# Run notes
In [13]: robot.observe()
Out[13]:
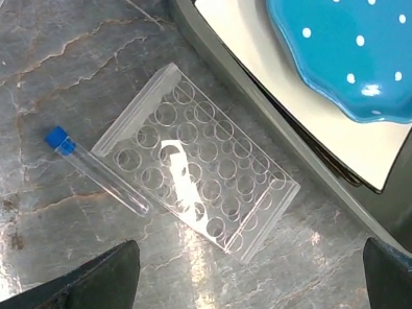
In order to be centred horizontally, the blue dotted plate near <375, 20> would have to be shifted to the left.
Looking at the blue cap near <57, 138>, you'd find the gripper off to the right in this shot.
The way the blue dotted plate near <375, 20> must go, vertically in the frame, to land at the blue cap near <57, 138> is down.
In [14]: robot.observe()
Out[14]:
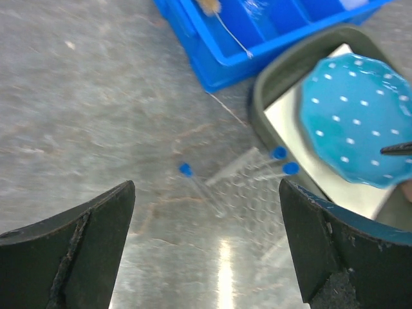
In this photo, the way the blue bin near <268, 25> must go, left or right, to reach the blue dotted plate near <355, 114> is right.
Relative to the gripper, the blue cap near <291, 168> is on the right.
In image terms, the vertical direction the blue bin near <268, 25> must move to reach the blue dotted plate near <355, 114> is down.
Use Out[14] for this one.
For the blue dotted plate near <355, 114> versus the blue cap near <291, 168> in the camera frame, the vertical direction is up.
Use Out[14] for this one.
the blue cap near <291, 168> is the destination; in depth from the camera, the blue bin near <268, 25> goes closer
